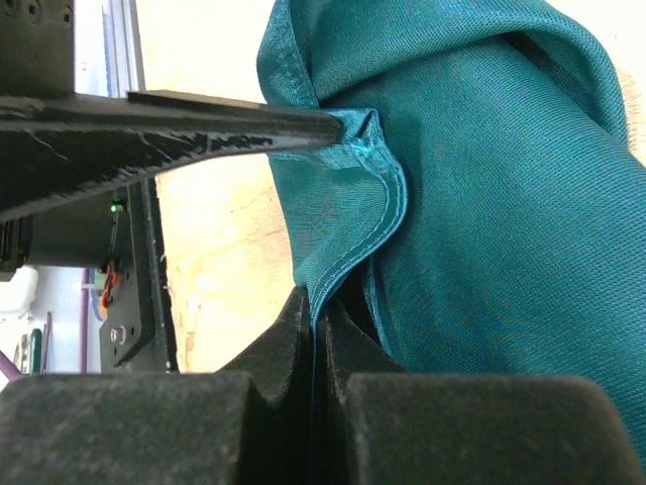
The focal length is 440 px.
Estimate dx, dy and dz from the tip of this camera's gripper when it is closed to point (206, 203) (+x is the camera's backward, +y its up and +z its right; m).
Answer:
(-0.094, 0.039, -0.062)

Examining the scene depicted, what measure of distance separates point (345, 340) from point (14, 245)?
0.266m

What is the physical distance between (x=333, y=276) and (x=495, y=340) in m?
0.044

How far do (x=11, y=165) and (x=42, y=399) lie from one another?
59 mm

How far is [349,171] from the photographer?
0.126 m

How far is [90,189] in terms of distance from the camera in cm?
8.7

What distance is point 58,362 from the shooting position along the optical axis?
1.681 ft

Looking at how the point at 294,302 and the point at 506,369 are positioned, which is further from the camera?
the point at 294,302

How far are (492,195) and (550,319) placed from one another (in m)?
0.028

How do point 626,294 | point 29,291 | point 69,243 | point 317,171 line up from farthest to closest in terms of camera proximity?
point 29,291
point 69,243
point 317,171
point 626,294

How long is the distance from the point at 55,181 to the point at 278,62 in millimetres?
75

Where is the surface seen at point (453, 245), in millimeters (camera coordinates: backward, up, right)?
(-104, -1, 31)

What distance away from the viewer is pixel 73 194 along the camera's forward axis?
0.278ft

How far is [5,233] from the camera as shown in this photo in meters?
0.266

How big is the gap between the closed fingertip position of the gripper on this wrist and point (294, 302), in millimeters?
27

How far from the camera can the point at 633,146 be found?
0.292 ft

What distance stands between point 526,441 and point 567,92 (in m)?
0.088

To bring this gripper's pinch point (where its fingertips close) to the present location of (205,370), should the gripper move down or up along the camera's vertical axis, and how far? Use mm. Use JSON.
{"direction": "down", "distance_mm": 49}

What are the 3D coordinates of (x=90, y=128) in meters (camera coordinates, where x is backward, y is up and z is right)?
(-0.082, 0.021, -0.044)

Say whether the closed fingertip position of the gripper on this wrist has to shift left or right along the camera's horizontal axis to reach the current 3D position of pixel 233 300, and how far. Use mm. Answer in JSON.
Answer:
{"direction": "left", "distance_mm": 40}

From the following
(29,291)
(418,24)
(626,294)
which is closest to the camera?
(626,294)

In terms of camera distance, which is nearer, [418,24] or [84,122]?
[84,122]

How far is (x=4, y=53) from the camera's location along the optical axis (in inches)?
3.93

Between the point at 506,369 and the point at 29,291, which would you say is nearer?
the point at 506,369

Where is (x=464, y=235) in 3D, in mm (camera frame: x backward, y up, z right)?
(-102, 1, 33)

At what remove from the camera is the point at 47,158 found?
7.8 centimetres

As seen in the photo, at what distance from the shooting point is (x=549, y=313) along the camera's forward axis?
0.281 feet
